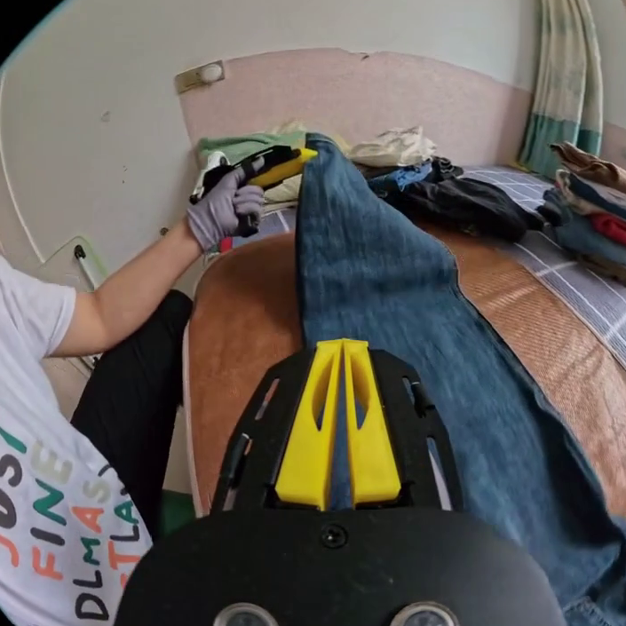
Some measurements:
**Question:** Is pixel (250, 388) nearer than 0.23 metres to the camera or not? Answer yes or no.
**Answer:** no

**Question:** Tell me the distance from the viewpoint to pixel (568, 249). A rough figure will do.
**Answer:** 0.64 metres

